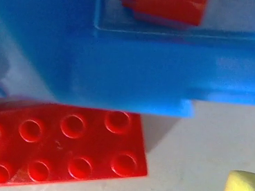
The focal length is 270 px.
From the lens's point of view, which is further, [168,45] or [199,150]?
[199,150]

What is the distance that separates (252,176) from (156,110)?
5.1cm

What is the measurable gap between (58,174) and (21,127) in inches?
0.91

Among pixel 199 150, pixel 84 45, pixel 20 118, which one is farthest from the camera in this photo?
pixel 199 150

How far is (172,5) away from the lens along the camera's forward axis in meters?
0.08

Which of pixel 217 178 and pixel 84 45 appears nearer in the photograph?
pixel 84 45

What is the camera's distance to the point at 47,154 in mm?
101

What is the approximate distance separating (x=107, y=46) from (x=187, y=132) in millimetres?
72

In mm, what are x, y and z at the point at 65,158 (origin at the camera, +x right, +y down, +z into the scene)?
(-23, 23, 100)

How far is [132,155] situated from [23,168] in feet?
0.14

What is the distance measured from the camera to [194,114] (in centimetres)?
11.7

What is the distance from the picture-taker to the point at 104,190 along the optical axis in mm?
125

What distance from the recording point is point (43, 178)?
0.10 metres

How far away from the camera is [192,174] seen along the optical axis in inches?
4.79

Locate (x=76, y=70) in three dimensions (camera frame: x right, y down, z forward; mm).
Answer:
(-11, -6, 58)

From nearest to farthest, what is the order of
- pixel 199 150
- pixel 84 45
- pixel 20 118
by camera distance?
pixel 84 45, pixel 20 118, pixel 199 150

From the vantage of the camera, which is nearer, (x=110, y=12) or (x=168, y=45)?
(x=168, y=45)

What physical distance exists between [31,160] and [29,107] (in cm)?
2.1

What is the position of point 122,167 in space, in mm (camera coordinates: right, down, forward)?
(-2, 26, 100)

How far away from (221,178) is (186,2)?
0.255 ft

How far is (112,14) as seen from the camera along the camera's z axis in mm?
105

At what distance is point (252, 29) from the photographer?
107mm

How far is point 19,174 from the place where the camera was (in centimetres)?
10.3
